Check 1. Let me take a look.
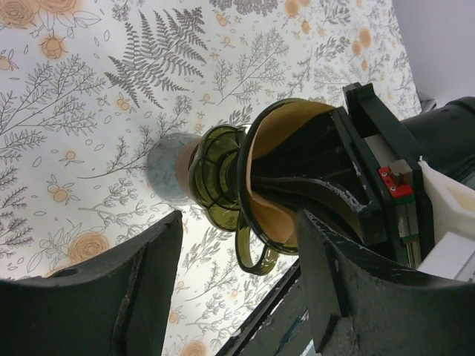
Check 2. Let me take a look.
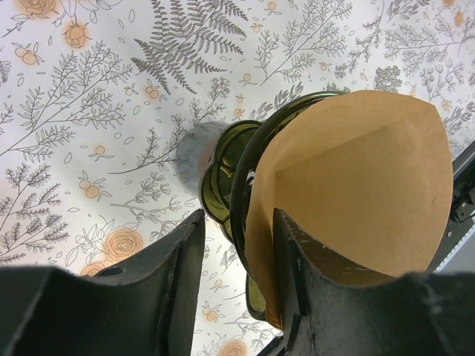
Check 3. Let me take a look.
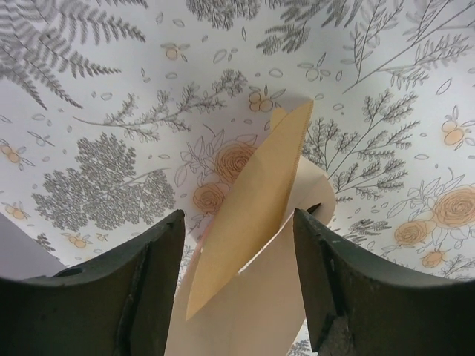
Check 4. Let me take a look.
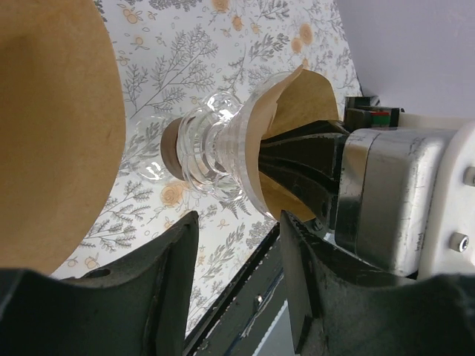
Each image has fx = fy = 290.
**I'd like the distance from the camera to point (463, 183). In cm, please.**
Maybe 7.8 cm.

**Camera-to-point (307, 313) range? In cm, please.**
Close to 8.6 cm.

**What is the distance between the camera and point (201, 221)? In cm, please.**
41.5 cm or so.

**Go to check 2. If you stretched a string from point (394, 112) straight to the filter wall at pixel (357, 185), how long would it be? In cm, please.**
About 4.6 cm.

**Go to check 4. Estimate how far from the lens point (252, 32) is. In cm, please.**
Its depth is about 45.4 cm.

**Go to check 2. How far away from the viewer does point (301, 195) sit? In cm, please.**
Looks like 17.8 cm.

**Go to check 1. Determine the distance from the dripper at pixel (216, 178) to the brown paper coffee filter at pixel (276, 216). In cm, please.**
Best guess: 5.8 cm.

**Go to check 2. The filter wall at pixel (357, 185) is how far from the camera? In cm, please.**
Roughly 16.4 cm from the viewpoint.

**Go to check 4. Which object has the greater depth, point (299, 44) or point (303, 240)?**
Point (299, 44) is further.

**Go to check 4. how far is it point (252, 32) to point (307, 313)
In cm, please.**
That's roughly 45.7 cm.

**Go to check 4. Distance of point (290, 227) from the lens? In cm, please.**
It's roughly 11.7 cm from the lens.

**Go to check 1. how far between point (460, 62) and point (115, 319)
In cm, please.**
The distance is about 87.0 cm.

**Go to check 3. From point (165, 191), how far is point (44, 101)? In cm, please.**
approx 11.1 cm

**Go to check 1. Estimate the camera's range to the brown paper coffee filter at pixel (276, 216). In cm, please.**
18.5 cm from the camera.

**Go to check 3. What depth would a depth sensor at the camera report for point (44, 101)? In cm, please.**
Around 21.3 cm.

